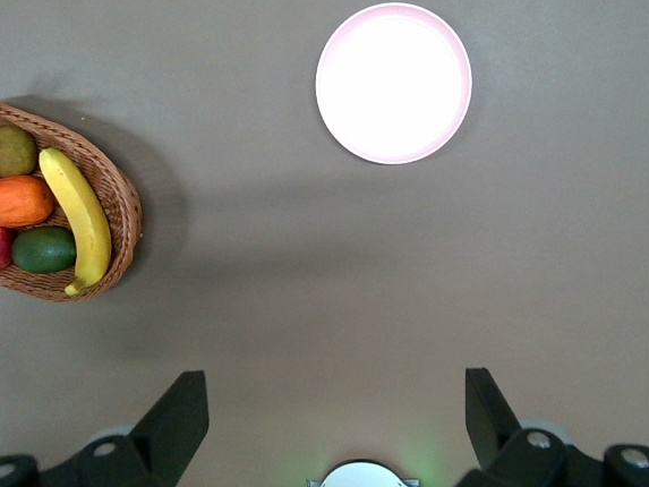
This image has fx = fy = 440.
Side to side, the width of the pink plate seen at x=393, y=82 is about 0.198 m.
The camera depth at the banana seen at x=78, y=219 is 0.585 m.
